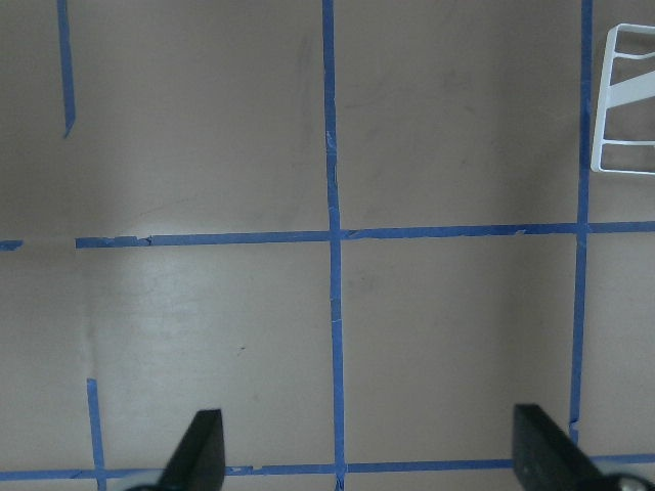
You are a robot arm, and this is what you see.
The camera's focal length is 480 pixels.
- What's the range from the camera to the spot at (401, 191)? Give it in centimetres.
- 45.4cm.
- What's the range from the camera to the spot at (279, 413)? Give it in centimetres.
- 48.0cm.
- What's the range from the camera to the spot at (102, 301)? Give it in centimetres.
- 46.7cm.
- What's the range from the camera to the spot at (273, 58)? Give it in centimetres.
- 44.0cm.
